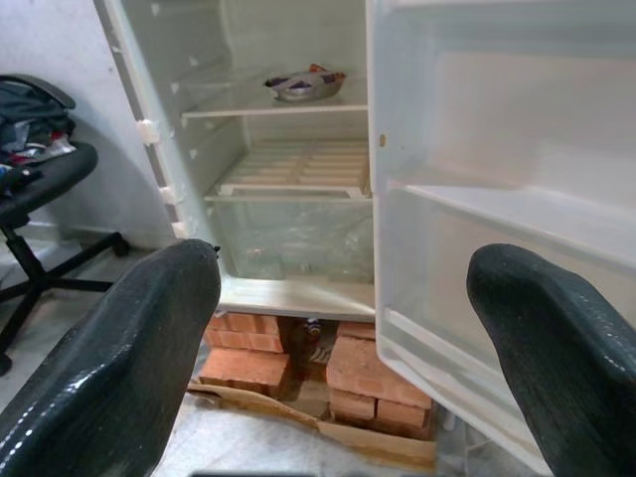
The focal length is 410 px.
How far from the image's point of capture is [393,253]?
1.831 ft

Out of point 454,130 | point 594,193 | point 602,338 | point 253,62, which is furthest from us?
point 253,62

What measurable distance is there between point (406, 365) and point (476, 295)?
23.11 inches

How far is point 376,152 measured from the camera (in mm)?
478

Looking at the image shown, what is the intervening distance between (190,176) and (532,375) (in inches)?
31.20

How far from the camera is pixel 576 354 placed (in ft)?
0.211

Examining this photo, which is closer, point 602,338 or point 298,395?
point 602,338

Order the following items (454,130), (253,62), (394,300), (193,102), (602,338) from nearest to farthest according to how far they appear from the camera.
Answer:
(602,338), (454,130), (394,300), (193,102), (253,62)

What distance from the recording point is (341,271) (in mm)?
906

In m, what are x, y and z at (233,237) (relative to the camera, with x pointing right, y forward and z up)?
(-0.194, 0.902, 0.002)

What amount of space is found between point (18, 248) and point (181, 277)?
1.409 meters

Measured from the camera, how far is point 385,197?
20.16 inches

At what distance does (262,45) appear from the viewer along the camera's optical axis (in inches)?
35.27

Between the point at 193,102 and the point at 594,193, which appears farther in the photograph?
the point at 193,102

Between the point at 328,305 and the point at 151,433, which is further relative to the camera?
the point at 328,305

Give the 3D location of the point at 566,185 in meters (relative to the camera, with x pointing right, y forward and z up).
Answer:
(0.244, 0.399, 0.052)

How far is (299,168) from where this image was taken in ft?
2.839

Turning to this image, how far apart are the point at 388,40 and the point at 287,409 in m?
0.757

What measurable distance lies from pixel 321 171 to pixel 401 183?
373mm

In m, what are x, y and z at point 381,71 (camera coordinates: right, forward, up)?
(0.063, 0.420, 0.173)

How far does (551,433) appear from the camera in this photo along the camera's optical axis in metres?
0.072

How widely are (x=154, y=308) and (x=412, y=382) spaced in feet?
2.117

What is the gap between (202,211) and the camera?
0.846 metres
